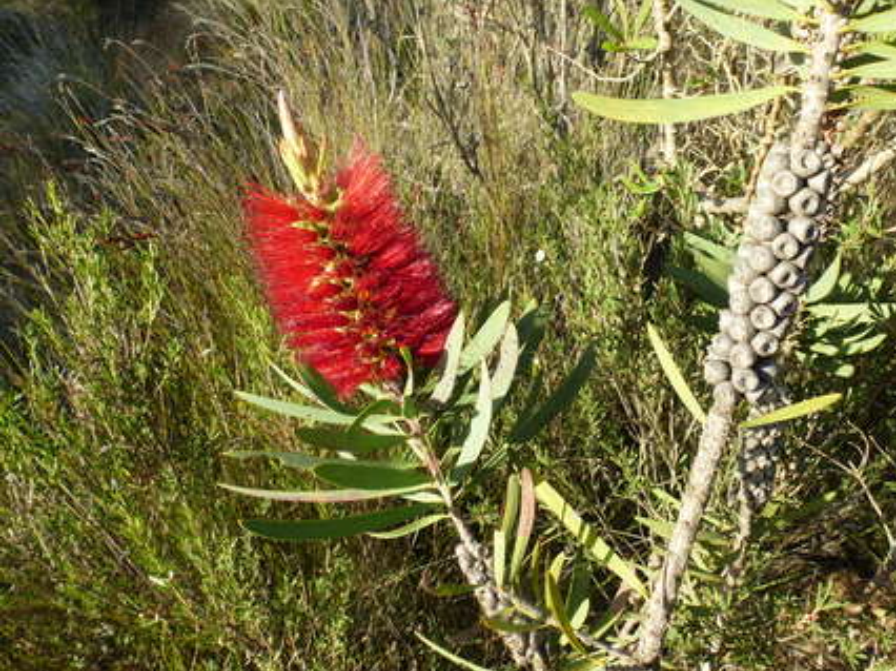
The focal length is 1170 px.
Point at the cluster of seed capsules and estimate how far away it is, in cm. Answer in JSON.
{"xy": [768, 270], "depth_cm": 30.3}
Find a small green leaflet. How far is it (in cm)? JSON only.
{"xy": [676, 106], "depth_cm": 31.7}
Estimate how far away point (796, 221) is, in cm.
29.6
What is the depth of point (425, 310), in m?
0.436
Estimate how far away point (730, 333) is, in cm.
31.6
